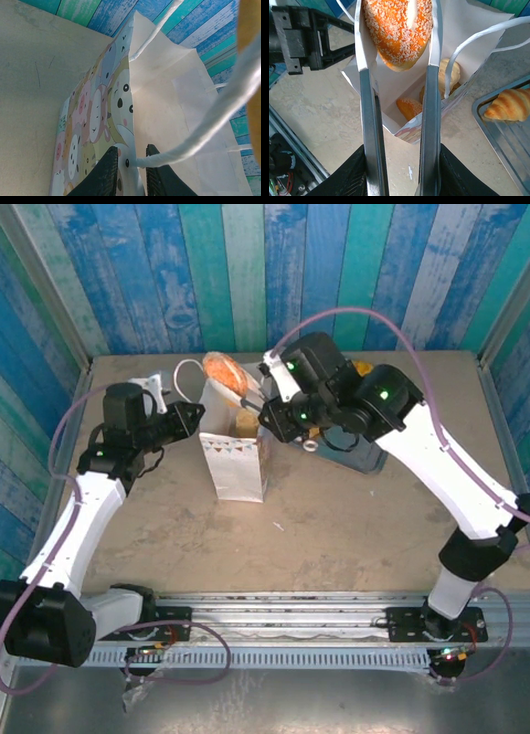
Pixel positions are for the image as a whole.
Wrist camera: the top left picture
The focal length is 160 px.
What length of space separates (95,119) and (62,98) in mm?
240

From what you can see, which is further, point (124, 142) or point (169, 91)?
point (169, 91)

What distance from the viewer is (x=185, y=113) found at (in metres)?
0.221

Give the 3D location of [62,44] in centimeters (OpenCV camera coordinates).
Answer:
(-18.0, -14.0, 41.6)

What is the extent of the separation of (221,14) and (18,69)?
67.2 cm

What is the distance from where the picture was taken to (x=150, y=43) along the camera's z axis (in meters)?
0.178

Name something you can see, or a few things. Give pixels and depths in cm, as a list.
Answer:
- paper bag (102, 114): 13.7 cm

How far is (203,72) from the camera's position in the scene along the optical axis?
206 millimetres

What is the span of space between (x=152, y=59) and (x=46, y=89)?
25.2 centimetres

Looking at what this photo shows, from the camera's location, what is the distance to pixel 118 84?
12.2 centimetres

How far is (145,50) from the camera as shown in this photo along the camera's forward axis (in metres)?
0.186

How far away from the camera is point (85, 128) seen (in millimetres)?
170

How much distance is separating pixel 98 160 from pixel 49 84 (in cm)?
28.4

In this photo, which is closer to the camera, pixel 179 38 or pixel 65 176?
pixel 65 176

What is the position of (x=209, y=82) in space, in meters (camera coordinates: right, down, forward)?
(0.099, -0.020, 0.201)

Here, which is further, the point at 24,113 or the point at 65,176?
the point at 24,113

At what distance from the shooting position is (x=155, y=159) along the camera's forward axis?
75mm

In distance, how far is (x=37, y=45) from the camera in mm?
371
